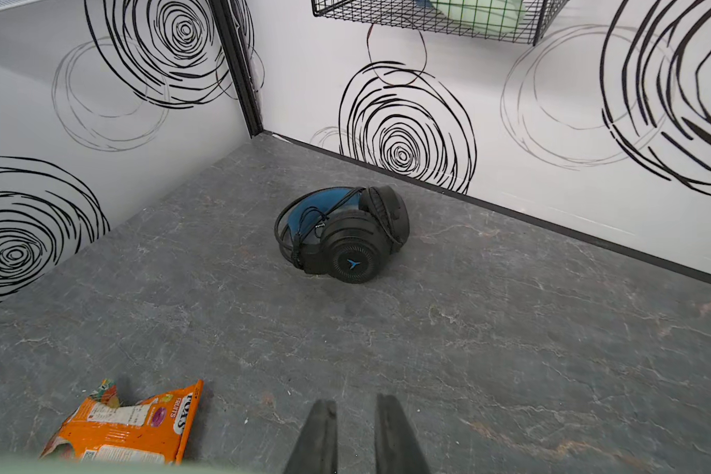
### how far left or right do the fingers have to go to be in line with the orange snack bag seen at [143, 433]
Report lengths in cm. Answer in JSON. Count right as positive.
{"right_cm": -21.2}

### how far left or right do the fingers have to go to be in line with the black headphones
Report lengths in cm. Answer in JSON. Use signs: + is right.
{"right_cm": -1.5}

### The orange snack bag is how far from the camera, in cm? Answer in JSON.
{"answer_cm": 35.3}

### how far ahead of the gripper tips is the black headphones along its axis
Report lengths in cm. Answer in JSON.
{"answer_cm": 33.6}

